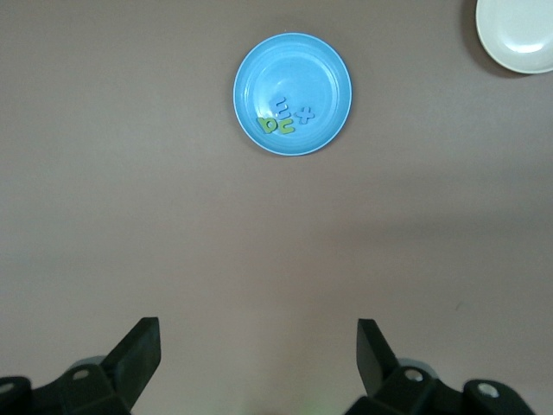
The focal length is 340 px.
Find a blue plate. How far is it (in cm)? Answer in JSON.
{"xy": [293, 65], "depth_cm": 57.2}
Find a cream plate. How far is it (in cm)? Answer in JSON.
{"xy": [517, 34], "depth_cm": 55.0}
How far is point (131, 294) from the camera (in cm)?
66.5
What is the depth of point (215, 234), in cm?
63.7
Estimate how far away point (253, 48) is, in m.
0.553
